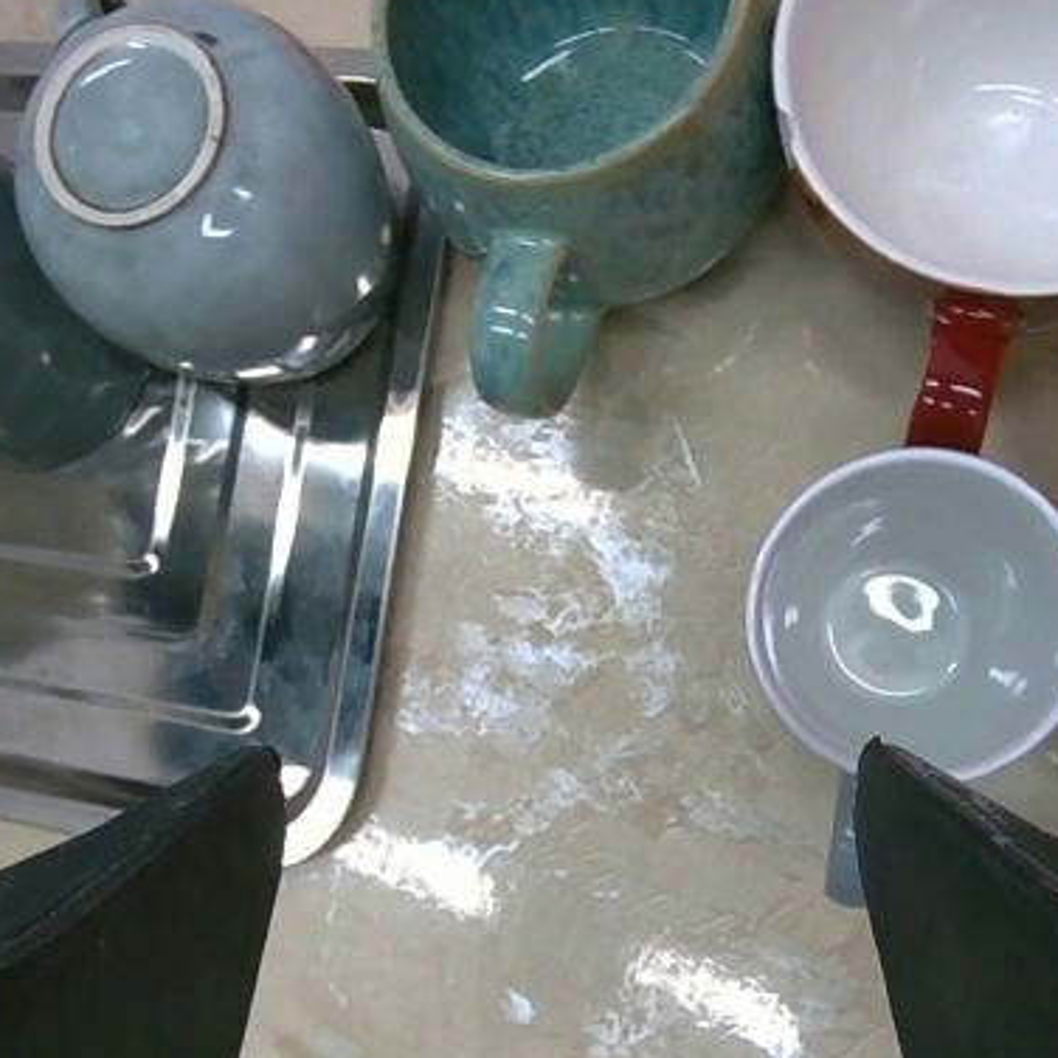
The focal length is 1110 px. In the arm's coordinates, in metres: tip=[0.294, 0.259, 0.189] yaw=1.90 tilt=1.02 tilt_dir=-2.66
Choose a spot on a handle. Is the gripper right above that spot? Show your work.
Handle: pixel (533, 339)
Where the gripper would land: (721, 775)
Offset right in the picture ≈ -0.035 m
Offset up in the picture ≈ 0.104 m
Picture right, in the arm's axes = (cos(yaw), sin(yaw)) = (cos(1.90), sin(1.90)) = (-0.323, 0.946)
Picture up, in the arm's axes = (-sin(yaw), cos(yaw)) = (-0.946, -0.323)
Move = offset right * picture right + offset up * picture up = -0.035 * (-0.323, 0.946) + 0.104 * (-0.946, -0.323) = (-0.087, -0.067) m
New position = tip + move = (0.294, 0.259) + (-0.087, -0.067) = (0.207, 0.192) m
Distance to move = sqrt((-0.087)^2 + (-0.067)^2) = 0.110 m
Lined up (within 0.02 m)? 0.110 >= 0.02, so no
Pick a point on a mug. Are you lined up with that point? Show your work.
Mug: pixel (575, 97)
Where the gripper would land: (721, 775)
Offset right in the picture ≈ -0.037 m
Offset up in the picture ≈ 0.201 m
Picture right, in the arm's axes = (cos(yaw), sin(yaw)) = (cos(1.90), sin(1.90)) = (-0.323, 0.946)
Picture up, in the arm's axes = (-sin(yaw), cos(yaw)) = (-0.946, -0.323)
Move = offset right * picture right + offset up * picture up = -0.037 * (-0.323, 0.946) + 0.201 * (-0.946, -0.323) = (-0.178, -0.100) m
New position = tip + move = (0.294, 0.259) + (-0.178, -0.100) = (0.116, 0.159) m
Distance to move = sqrt((-0.178)^2 + (-0.100)^2) = 0.204 m
Lined up (within 0.02 m)? 0.204 >= 0.02, so no
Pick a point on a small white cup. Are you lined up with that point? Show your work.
Small white cup: pixel (921, 589)
Where the gripper would land: (721, 775)
Offset right in the picture ≈ 0.055 m
Offset up in the picture ≈ 0.046 m
Picture right, in the arm's axes = (cos(yaw), sin(yaw)) = (cos(1.90), sin(1.90)) = (-0.323, 0.946)
Picture up, in the arm's axes = (-sin(yaw), cos(yaw)) = (-0.946, -0.323)
Move = offset right * picture right + offset up * picture up = 0.055 * (-0.323, 0.946) + 0.046 * (-0.946, -0.323) = (-0.061, 0.037) m
New position = tip + move = (0.294, 0.259) + (-0.061, 0.037) = (0.233, 0.296) m
Distance to move = sqrt((-0.061)^2 + 0.037^2) = 0.071 m
Lined up (within 0.02 m)? 0.071 >= 0.02, so no
